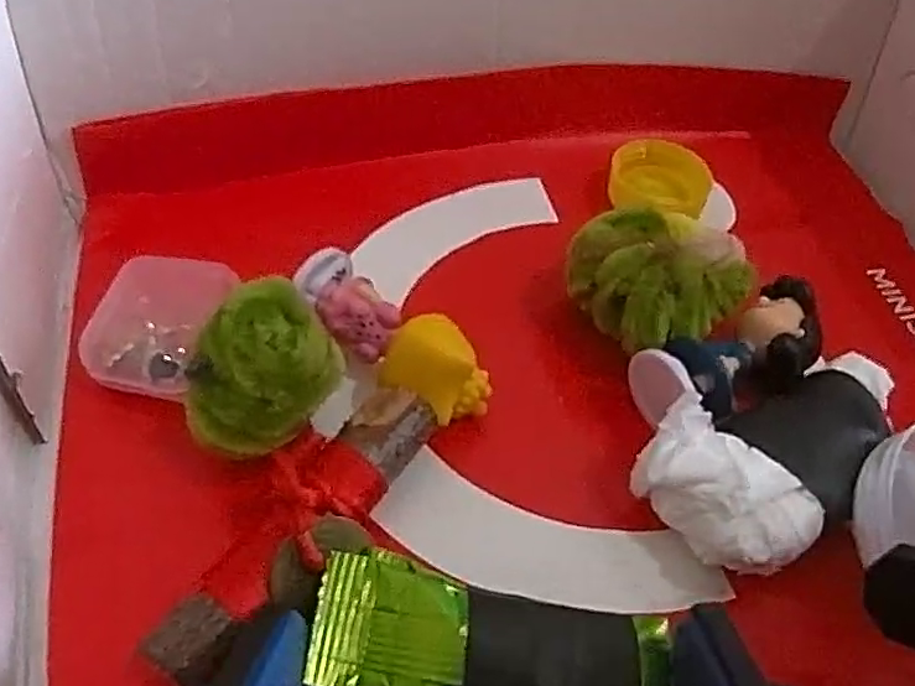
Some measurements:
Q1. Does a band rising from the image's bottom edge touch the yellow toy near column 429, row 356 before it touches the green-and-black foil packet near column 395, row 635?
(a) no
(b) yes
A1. a

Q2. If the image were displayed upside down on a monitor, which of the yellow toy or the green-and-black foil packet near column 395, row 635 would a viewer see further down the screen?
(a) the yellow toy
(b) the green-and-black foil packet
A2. a

